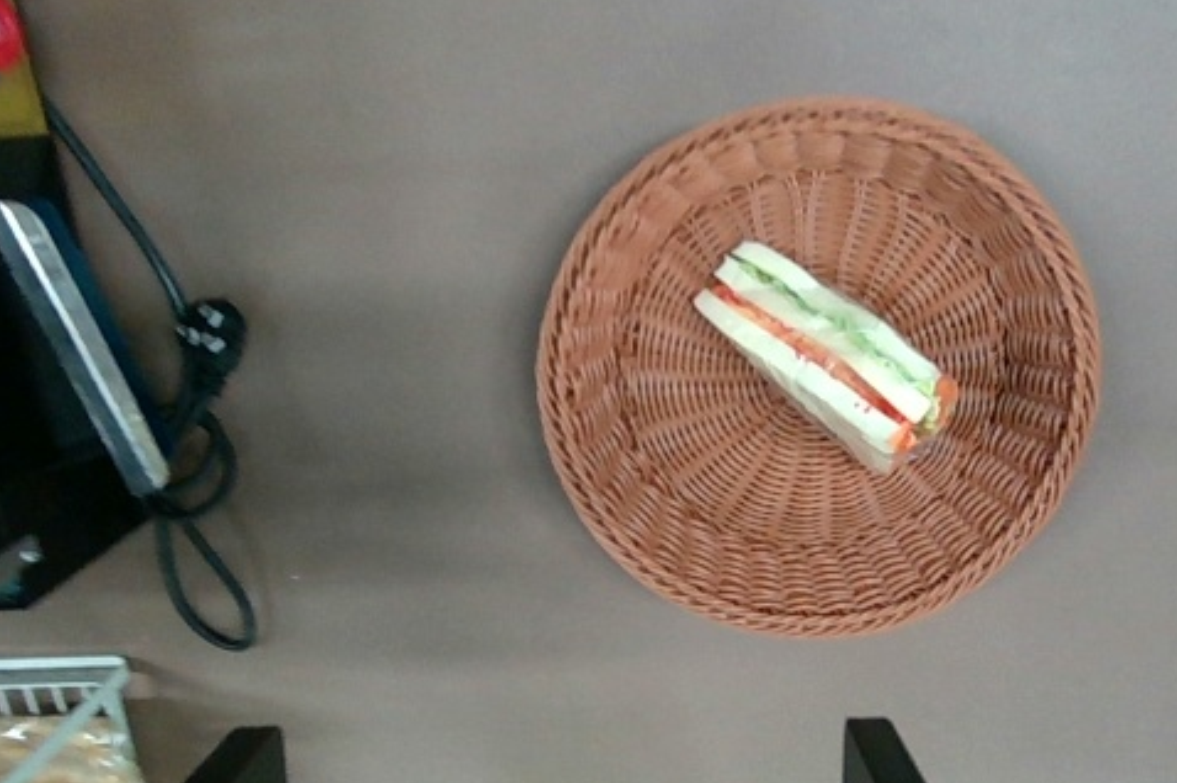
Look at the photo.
Am I right that the basket is wider than 60 cm? (yes/no) no
Next, the distance between the sandwich near column 828, row 353 and the basket near column 680, row 481. Use cm. 14.6
Okay, the sandwich versus the basket: which one's closer to the camera? sandwich
